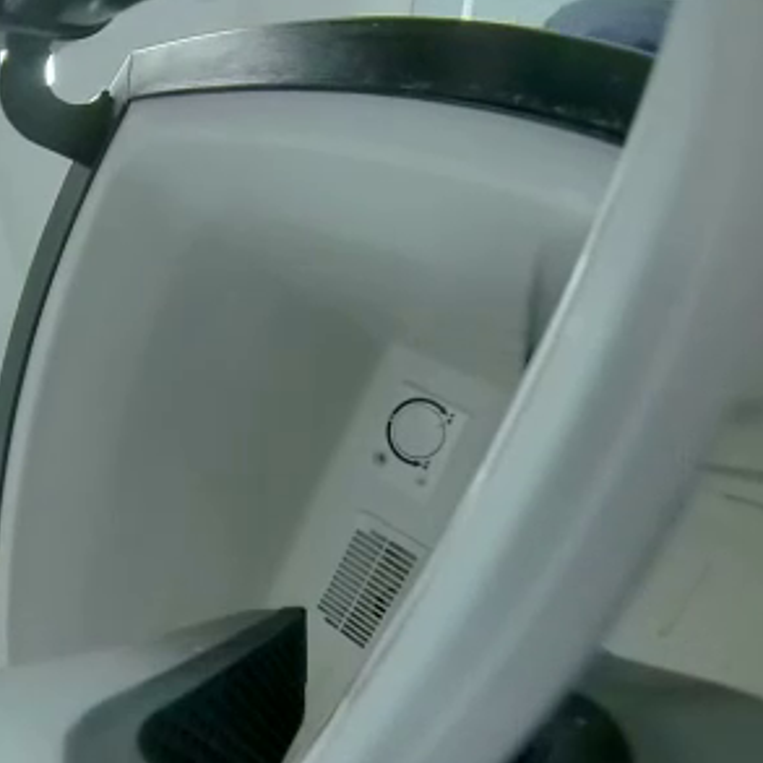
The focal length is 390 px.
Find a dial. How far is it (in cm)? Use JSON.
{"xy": [423, 436], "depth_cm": 25.5}
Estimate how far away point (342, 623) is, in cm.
28.1
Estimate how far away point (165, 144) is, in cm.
7.7
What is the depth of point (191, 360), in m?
0.133
